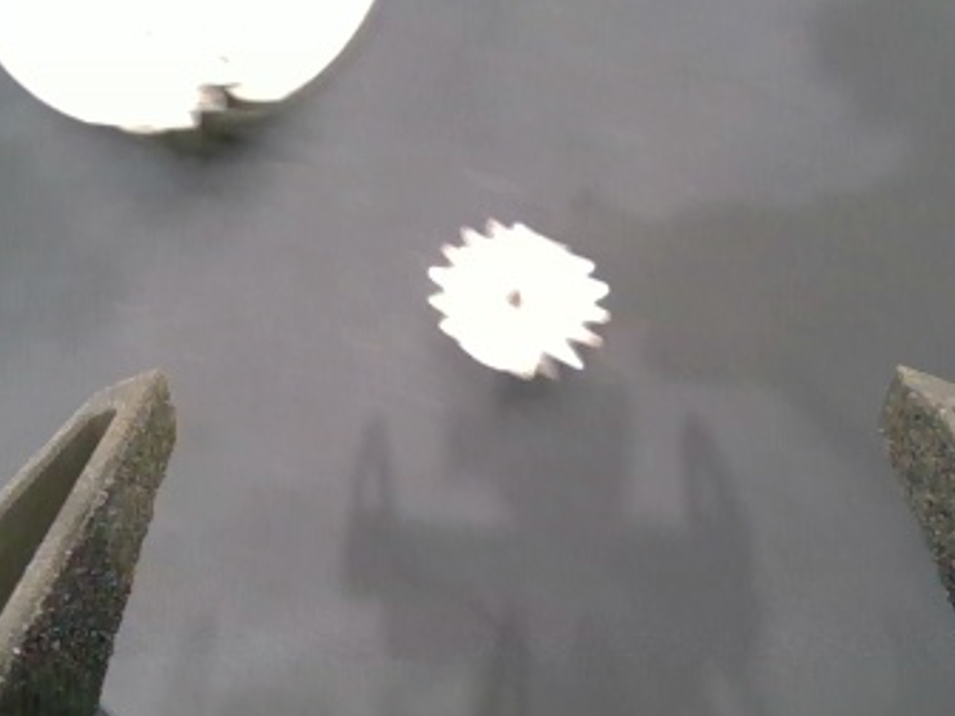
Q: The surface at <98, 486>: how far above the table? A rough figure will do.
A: 0.21 meters
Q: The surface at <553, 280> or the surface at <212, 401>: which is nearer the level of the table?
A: the surface at <212, 401>
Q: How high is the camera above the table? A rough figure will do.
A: 0.30 meters
